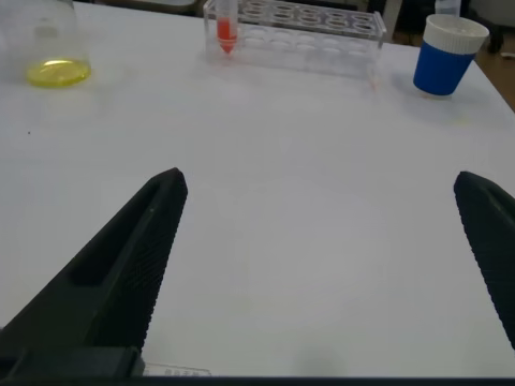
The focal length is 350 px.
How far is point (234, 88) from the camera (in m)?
0.450
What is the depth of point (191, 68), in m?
0.480
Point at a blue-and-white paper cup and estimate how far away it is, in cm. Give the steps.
Pixel: (455, 35)
Edges: (421, 49), (470, 61)
Apparent size = √((470 − 421)² + (61 − 49)²) = 50 px
Actual size ≈ 6.3 cm
Depth = focal length × actual size ÷ apparent size = 350 × 6.3 ÷ 50 = 44.1 cm
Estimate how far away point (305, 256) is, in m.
0.272
